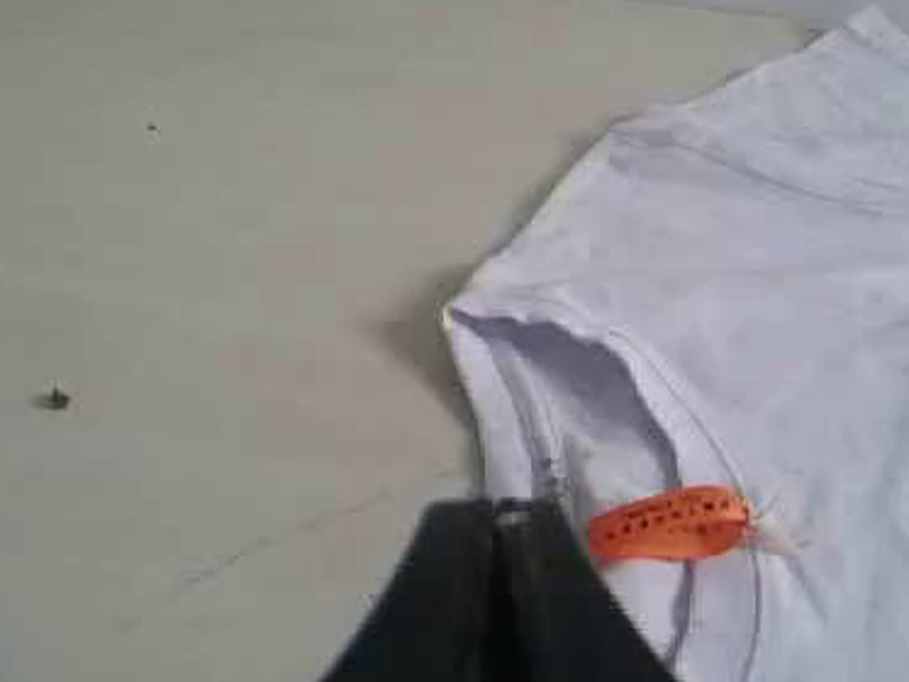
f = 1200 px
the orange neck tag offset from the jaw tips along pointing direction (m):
0.188
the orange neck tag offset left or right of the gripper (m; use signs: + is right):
0.049
